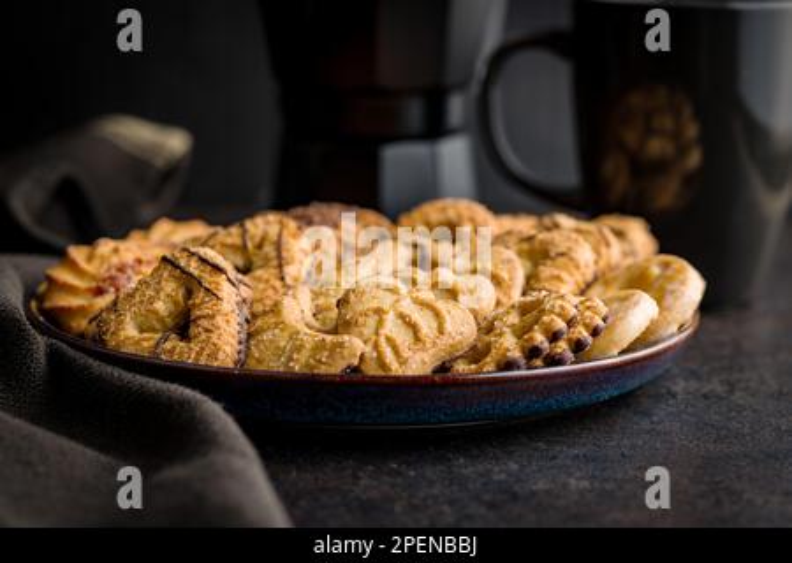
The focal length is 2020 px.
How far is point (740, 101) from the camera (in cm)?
75.0
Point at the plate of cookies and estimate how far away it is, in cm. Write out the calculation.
Position in the image: (382, 310)
Edge pixels: (29, 310), (694, 315)
Size in the image = sqrt((694 - 29)**2 + (315 - 310)**2) = 665 px
True size ~ 20.2 cm
Depth = focal length * true size / size in the image = 2020 * 20.2 / 665 = 61.4 cm
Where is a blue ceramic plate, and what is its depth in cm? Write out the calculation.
Position in the image: (398, 389)
Edge pixels: (29, 315), (652, 379)
Size in the image = sqrt((652 - 29)**2 + (379 - 315)**2) = 626 px
True size ~ 18.1 cm
Depth = focal length * true size / size in the image = 2020 * 18.1 / 626 = 58.4 cm
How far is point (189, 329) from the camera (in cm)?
60.3
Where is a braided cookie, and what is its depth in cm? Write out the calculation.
Position in the image: (182, 312)
Edge pixels: (88, 328), (249, 299)
Size in the image = sqrt((249 - 88)**2 + (328 - 299)**2) = 164 px
True size ~ 4.9 cm
Depth = focal length * true size / size in the image = 2020 * 4.9 / 164 = 60.4 cm
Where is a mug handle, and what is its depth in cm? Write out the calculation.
Position in the image: (497, 132)
Edge pixels: (509, 43), (530, 192)
Size in the image = sqrt((530 - 509)**2 + (192 - 43)**2) = 150 px
True size ~ 6.1 cm
Depth = focal length * true size / size in the image = 2020 * 6.1 / 150 = 82.1 cm
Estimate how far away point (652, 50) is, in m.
0.750
